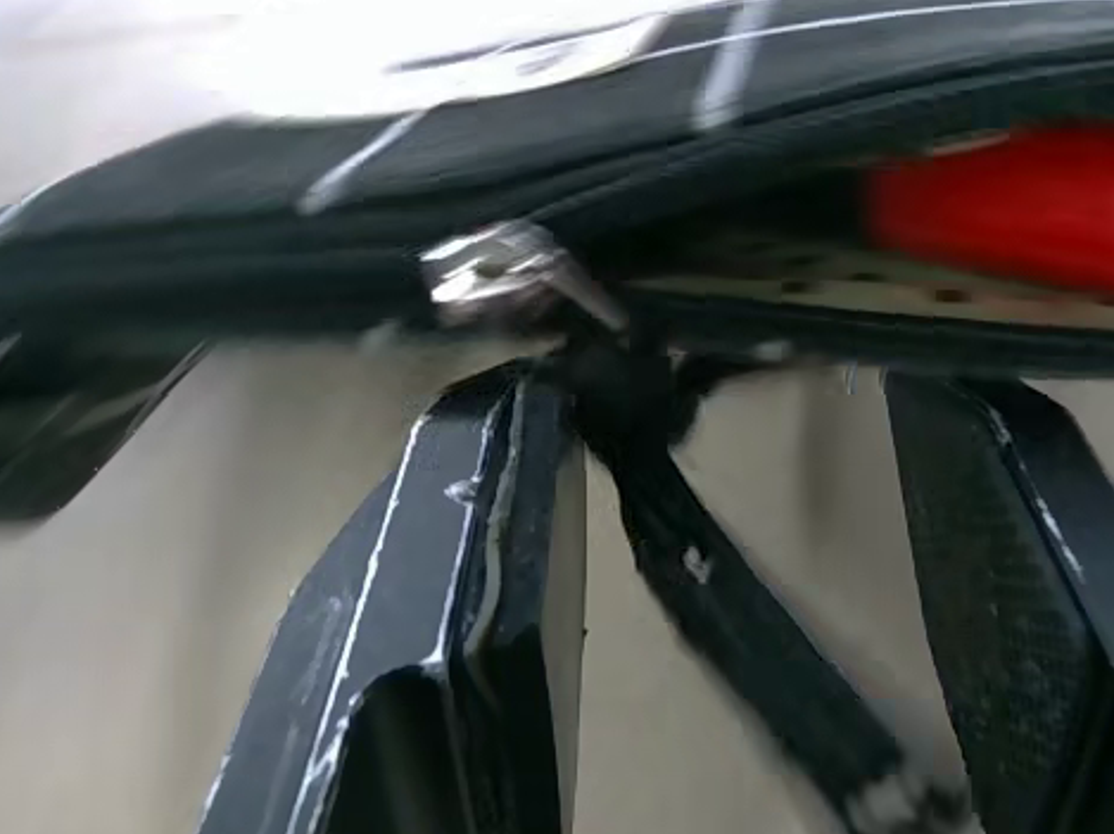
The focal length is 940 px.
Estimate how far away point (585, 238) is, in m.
0.08
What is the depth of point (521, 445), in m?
0.07
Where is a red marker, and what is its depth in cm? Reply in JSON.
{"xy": [1100, 207], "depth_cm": 6.9}
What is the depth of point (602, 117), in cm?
8.4
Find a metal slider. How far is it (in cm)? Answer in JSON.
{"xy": [495, 274], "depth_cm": 7.7}
